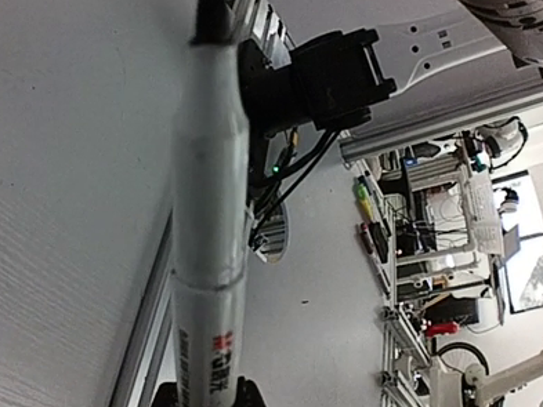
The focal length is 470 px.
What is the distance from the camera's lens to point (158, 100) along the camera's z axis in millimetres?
380

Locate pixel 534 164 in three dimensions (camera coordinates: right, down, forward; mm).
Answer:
(3137, -388, 5020)

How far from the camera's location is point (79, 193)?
0.286 meters

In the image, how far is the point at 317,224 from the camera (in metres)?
0.606

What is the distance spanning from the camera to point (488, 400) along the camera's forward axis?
0.915 meters

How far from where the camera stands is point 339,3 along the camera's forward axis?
57.6 centimetres

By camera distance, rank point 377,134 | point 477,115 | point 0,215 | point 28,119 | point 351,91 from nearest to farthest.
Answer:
point 0,215 → point 28,119 → point 351,91 → point 477,115 → point 377,134

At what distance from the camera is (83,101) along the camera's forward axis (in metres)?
0.304

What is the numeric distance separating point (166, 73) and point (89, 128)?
0.388 ft

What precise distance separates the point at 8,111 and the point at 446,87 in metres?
0.602

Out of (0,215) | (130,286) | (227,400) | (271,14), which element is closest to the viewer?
(227,400)

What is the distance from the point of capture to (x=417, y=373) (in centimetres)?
92.6

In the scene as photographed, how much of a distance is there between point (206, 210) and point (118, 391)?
0.893 feet

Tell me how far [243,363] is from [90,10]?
0.323 metres

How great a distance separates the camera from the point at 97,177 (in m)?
0.303

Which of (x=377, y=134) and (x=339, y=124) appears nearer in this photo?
(x=339, y=124)

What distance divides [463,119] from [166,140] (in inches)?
19.02

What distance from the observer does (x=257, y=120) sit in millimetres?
457

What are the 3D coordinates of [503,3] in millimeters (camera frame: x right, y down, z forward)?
(67, -54, 113)

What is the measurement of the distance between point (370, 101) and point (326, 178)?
286mm

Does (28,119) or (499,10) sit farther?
(28,119)

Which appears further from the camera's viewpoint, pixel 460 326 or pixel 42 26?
pixel 460 326

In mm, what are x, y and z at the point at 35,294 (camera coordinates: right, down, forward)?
(-132, 55, 241)
